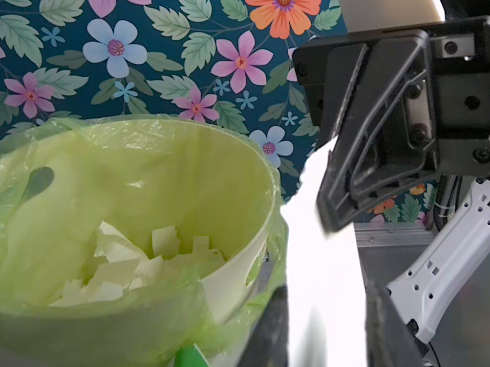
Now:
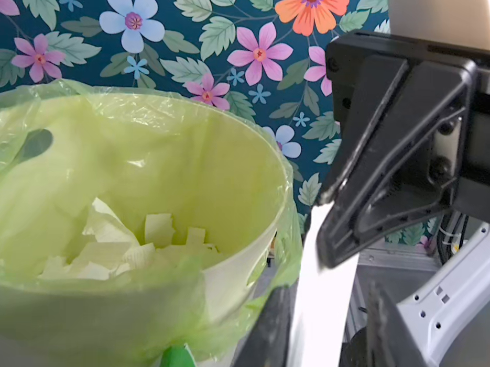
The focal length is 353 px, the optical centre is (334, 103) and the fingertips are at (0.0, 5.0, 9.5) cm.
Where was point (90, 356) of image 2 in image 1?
[111, 365]
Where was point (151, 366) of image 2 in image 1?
out of view
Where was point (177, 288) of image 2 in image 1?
[180, 298]
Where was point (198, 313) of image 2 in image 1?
[203, 316]
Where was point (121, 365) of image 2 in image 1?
out of view
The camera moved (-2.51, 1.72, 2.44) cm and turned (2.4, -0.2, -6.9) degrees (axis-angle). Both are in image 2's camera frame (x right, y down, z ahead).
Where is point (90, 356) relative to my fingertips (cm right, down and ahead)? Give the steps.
In image 1: (111, 365)
Lens distortion: small, but non-square pixels can throw off triangulation
Depth by eye ≈ 20.6 cm
Right of the camera ≈ -14.3 cm
Down from the camera ≈ 13.9 cm
Offset = (right, down, depth) - fingertips = (-14.3, 13.9, 20.6) - (0.0, 5.0, 9.5) = (-14.3, 8.9, 11.1) cm
Between the fingers? no
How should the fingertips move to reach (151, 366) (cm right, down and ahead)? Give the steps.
In image 1: out of view, so can't triangulate
Depth by eye ≈ 22.0 cm
Right of the camera ≈ -11.4 cm
Down from the camera ≈ 15.4 cm
Offset = (right, down, depth) - fingertips = (-11.4, 15.4, 22.0) - (0.0, 5.0, 9.5) = (-11.4, 10.4, 12.5) cm
Between the fingers? no
